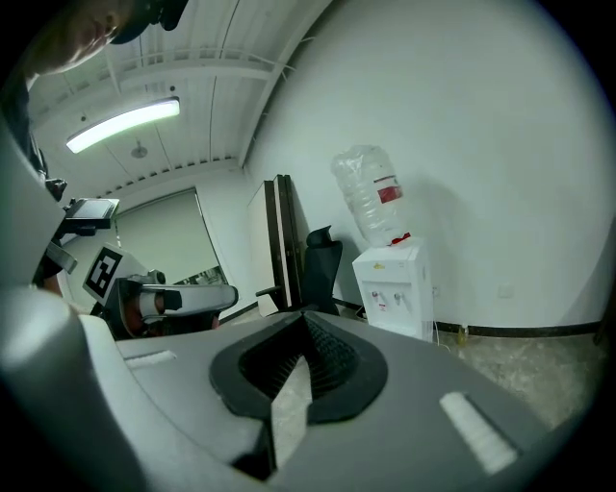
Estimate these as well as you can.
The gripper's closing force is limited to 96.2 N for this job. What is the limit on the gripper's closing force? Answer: The closing force is limited to 96.2 N.
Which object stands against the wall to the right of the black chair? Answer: A water dispenser
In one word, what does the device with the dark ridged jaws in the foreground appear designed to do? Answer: Grip
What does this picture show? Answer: A fisheye view from a gripper looks across a pale-walled room with a water dispenser, a black chair, tall panels leaning on the wall and a lit ceiling lamp.
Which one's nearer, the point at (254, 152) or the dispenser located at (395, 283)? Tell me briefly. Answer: Should be the dispenser located at (395, 283).
